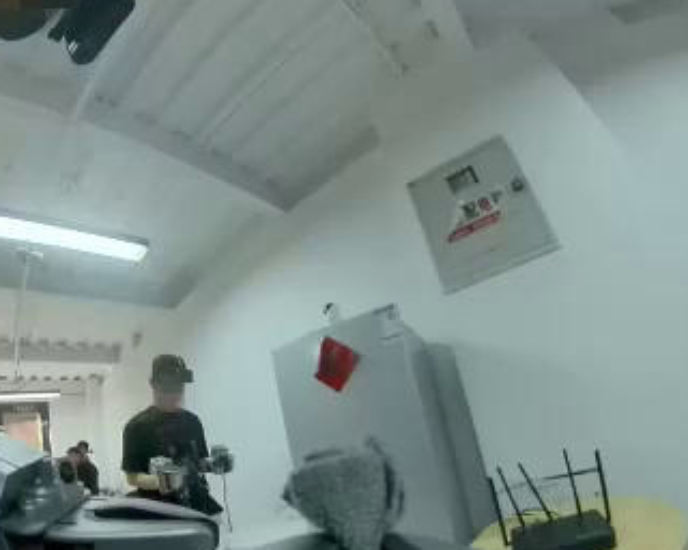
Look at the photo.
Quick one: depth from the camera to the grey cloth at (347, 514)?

roughly 0.084 meters

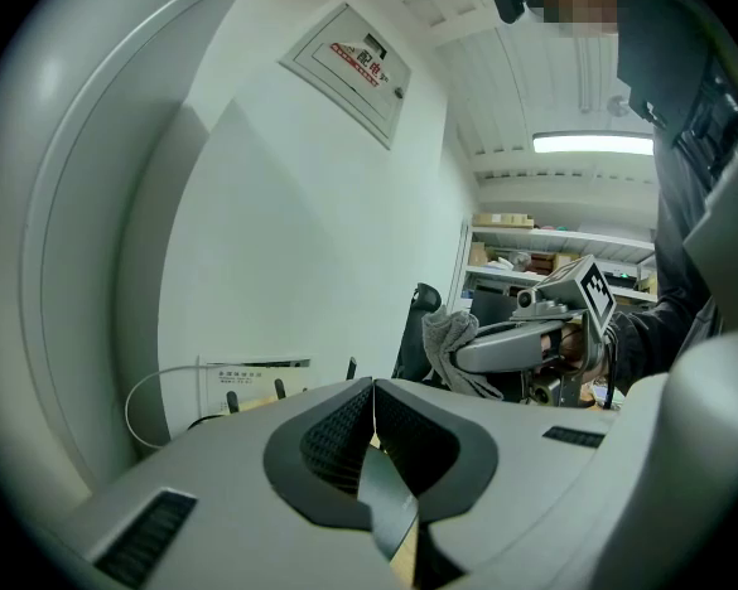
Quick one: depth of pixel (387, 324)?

roughly 0.826 meters

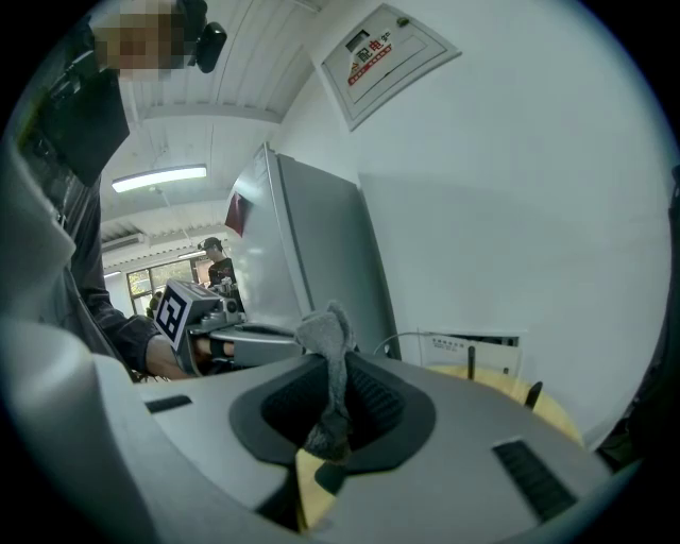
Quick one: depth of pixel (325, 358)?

roughly 0.095 meters

